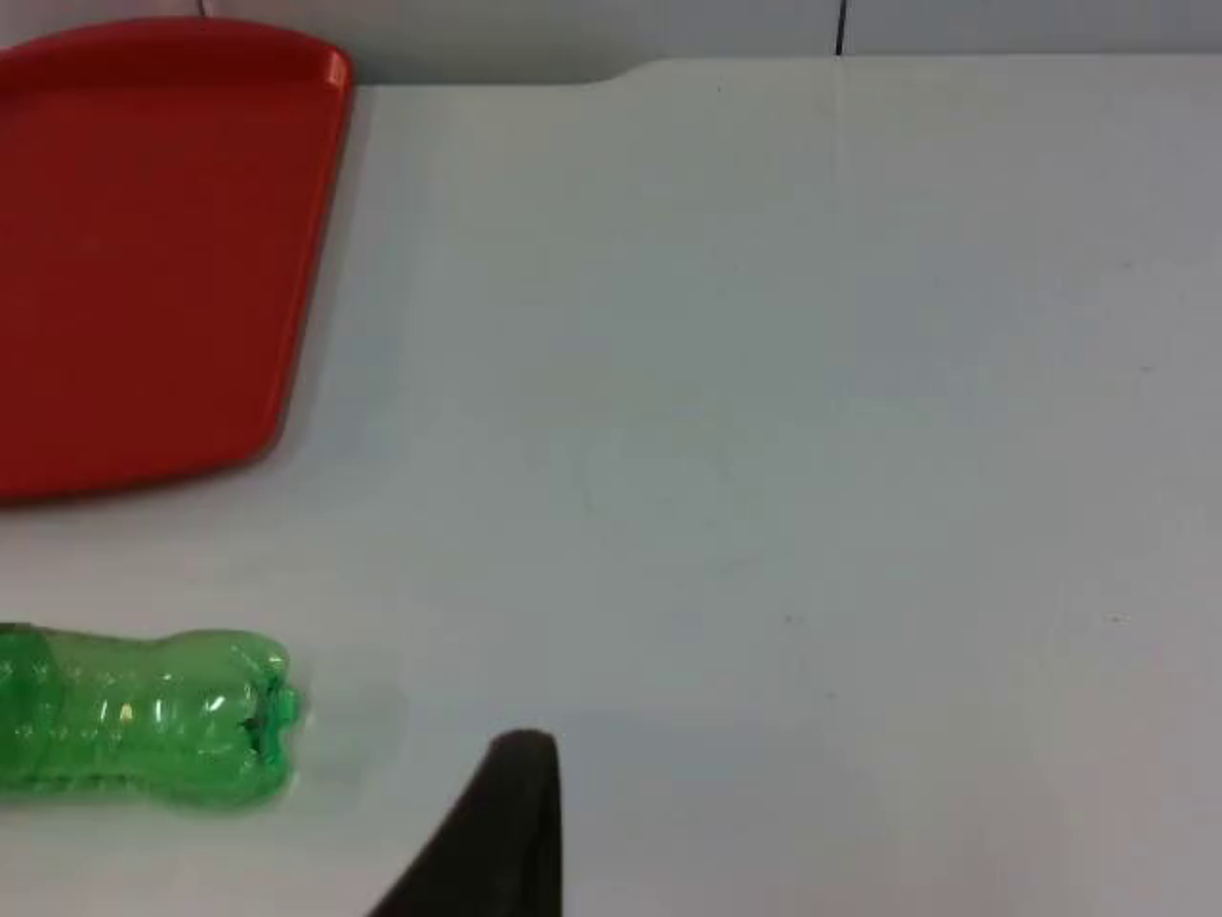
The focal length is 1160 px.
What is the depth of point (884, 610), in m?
0.460
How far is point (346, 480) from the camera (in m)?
0.517
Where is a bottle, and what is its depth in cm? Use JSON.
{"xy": [180, 717], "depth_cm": 39.7}
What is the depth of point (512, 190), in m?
0.650
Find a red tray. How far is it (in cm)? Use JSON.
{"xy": [172, 144], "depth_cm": 68.9}
